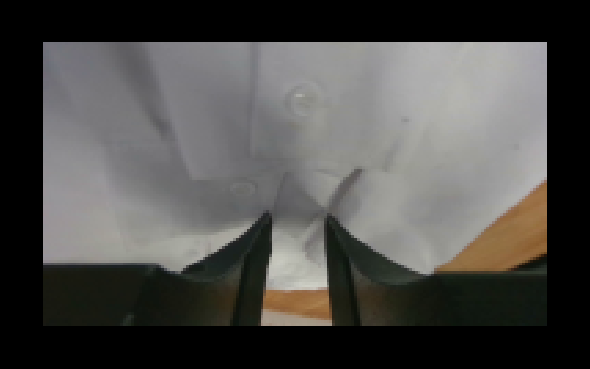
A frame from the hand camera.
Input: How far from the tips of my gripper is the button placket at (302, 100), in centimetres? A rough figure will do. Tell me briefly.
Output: Around 7 centimeters to the button placket at (302, 100).
